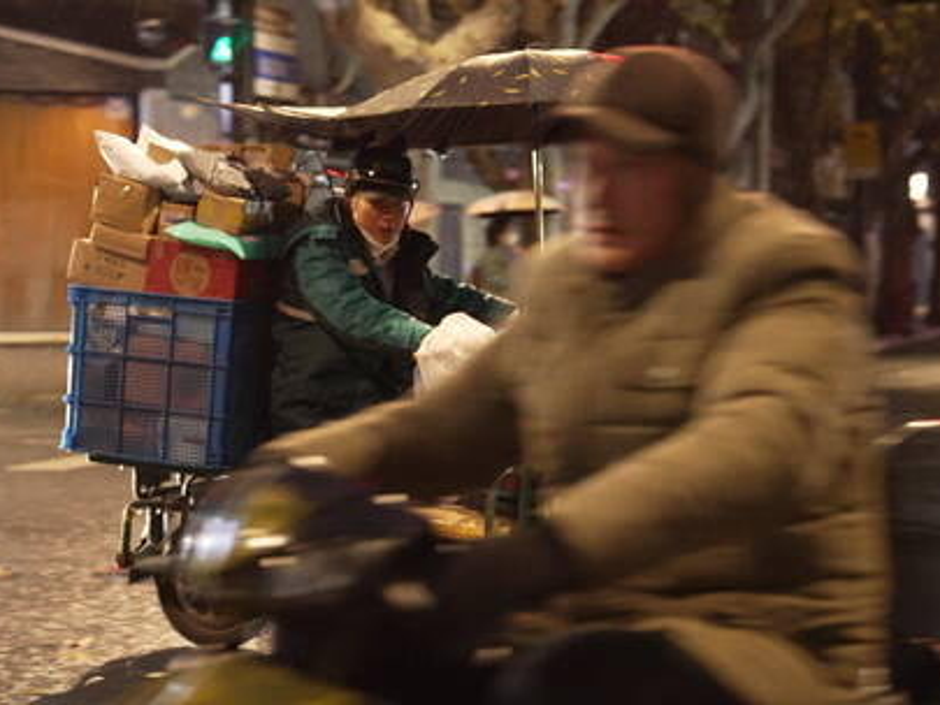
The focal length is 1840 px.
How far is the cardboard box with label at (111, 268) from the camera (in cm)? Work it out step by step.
Edge pixels: (68, 259), (146, 273)
Real span ≈ 28.4 cm
Apparent span = sqrt((146 - 68)^2 + (273 - 259)^2) = 79 px
Distance from the camera = focal length * real span / apparent span = 1840 * 28.4 / 79 = 661.5 cm
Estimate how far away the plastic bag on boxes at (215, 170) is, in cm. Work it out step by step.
Edge pixels: (177, 157), (252, 185)
Real span ≈ 28.7 cm
Apparent span = sqrt((252 - 177)^2 + (185 - 157)^2) = 80 px
Distance from the camera = focal length * real span / apparent span = 1840 * 28.7 / 80 = 660.1 cm
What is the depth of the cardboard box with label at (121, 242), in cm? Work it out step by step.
Edge pixels: (87, 237), (150, 249)
Real span ≈ 22.7 cm
Apparent span = sqrt((150 - 87)^2 + (249 - 237)^2) = 64 px
Distance from the camera = focal length * real span / apparent span = 1840 * 22.7 / 64 = 652.6 cm
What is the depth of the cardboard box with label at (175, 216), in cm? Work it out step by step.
Edge pixels: (157, 217), (194, 217)
Real span ≈ 13.4 cm
Apparent span = 194 - 157 = 37 px
Distance from the camera = focal length * real span / apparent span = 1840 * 13.4 / 37 = 666.4 cm
